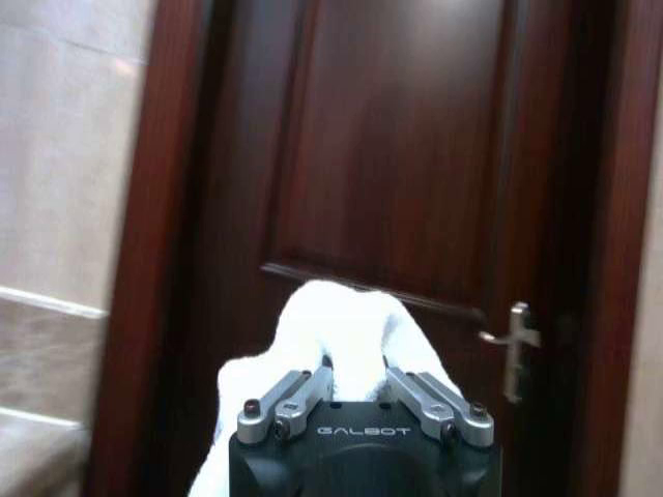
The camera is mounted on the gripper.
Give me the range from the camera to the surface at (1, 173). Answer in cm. 50.8cm
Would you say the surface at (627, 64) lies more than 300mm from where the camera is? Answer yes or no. yes
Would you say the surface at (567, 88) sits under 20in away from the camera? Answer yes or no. no
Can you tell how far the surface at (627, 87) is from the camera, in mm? 568mm
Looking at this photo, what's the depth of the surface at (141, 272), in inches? 19.4in
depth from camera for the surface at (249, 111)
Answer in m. 0.628m
